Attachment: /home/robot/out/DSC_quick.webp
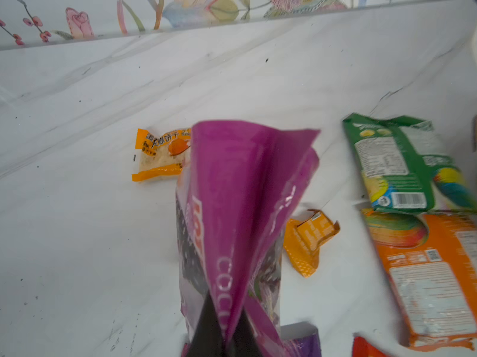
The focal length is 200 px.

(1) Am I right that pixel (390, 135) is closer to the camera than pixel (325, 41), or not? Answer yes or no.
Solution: Yes.
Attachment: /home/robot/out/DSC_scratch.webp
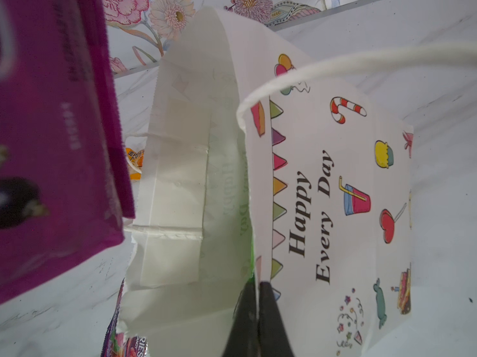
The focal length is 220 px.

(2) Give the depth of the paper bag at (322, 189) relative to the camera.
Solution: 143 mm.
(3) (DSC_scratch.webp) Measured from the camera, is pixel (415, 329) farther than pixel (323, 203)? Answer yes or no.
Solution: Yes.
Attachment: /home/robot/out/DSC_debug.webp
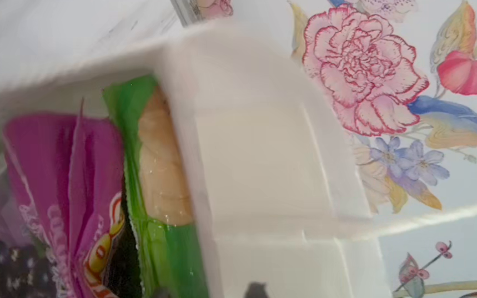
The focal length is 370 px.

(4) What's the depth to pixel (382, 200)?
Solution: 495 mm.
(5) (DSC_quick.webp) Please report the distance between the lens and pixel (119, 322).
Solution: 232 mm.
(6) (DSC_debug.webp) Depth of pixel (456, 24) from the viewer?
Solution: 370 mm.
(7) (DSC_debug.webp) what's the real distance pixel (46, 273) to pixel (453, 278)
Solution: 462 mm.
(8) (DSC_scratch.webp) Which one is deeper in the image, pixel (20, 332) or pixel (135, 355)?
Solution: Pixel (20, 332).
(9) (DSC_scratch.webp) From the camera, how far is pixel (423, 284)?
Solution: 266 mm.
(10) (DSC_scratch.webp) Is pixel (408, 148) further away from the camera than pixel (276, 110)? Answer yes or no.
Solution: Yes.
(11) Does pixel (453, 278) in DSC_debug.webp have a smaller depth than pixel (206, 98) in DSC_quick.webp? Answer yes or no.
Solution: No.
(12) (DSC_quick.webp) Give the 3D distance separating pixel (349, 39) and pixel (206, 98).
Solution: 318 mm.
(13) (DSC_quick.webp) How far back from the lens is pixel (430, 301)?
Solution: 232 mm.
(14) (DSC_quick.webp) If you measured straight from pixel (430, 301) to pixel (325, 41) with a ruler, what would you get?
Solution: 423 mm.
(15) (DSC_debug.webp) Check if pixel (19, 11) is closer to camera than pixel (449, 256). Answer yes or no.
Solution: Yes.
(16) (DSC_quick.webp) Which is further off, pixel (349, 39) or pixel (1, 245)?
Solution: Pixel (349, 39).
